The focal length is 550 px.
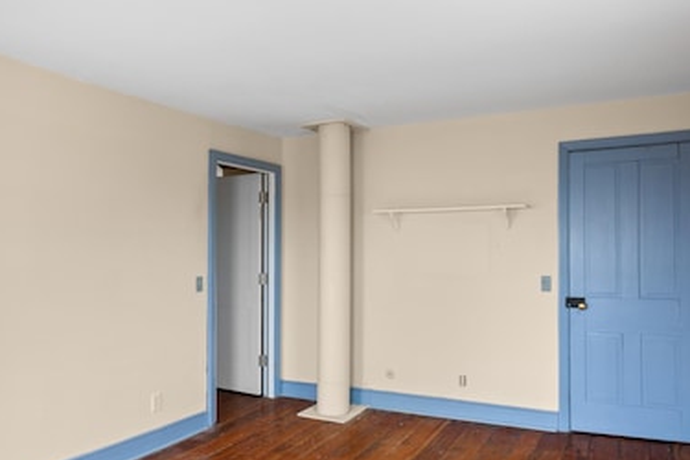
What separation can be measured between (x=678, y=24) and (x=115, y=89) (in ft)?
10.1

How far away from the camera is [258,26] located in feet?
8.47

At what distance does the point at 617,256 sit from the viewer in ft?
12.6

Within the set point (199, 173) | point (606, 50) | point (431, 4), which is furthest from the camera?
point (199, 173)

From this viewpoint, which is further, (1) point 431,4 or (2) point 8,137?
(2) point 8,137

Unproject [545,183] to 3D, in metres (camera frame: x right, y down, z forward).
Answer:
(1.47, -0.34, 4.06)

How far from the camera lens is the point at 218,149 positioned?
4.29m

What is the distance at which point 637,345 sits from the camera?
12.4 ft

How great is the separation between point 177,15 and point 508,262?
2.84 metres

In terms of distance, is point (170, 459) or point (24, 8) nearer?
point (24, 8)

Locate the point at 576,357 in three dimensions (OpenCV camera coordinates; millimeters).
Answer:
(1660, 920, 3925)

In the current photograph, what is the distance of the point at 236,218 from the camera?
16.7 ft

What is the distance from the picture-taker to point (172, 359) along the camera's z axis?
3.80 meters

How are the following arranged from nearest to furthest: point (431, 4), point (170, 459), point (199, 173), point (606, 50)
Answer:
point (431, 4) → point (606, 50) → point (170, 459) → point (199, 173)

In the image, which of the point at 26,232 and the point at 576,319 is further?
the point at 576,319

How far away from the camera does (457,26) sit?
258 centimetres

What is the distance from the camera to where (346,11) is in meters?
2.42

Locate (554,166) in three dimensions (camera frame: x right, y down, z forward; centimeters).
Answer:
(152, -45, 404)

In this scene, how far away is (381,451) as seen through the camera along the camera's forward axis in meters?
3.60

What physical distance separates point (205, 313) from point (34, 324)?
4.29 feet

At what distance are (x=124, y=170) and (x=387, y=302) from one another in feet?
7.48

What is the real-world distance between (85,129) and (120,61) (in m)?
0.54

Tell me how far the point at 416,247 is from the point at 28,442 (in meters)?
2.94
